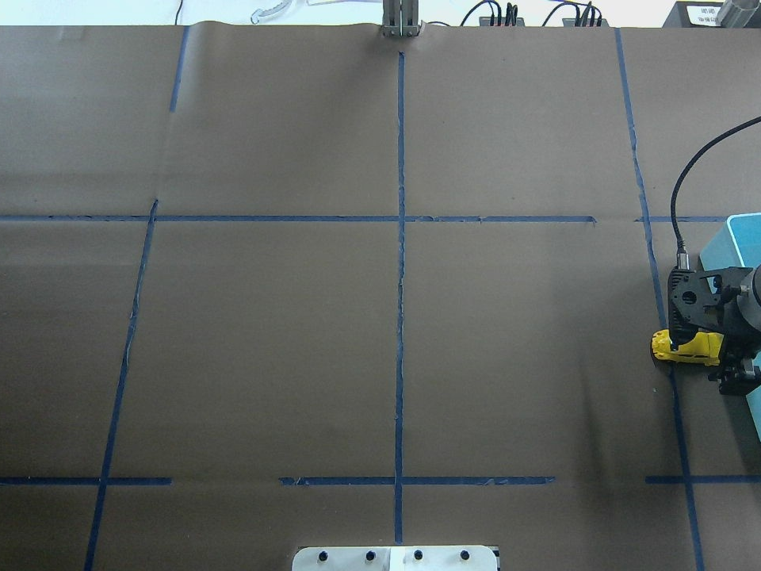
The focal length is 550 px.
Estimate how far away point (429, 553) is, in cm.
71.1
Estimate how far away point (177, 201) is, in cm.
90.2
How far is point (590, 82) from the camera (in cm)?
100.1
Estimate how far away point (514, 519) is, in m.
0.739
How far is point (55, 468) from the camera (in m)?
0.757
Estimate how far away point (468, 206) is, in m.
0.903
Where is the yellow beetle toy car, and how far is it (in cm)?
(703, 349), 78.7 cm
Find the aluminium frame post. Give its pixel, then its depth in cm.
(399, 17), 99.0 cm
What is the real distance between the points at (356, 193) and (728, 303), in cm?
56.6
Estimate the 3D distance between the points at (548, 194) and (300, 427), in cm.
53.8
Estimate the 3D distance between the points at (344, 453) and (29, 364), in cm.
48.0
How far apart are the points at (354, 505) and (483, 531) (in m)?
0.174
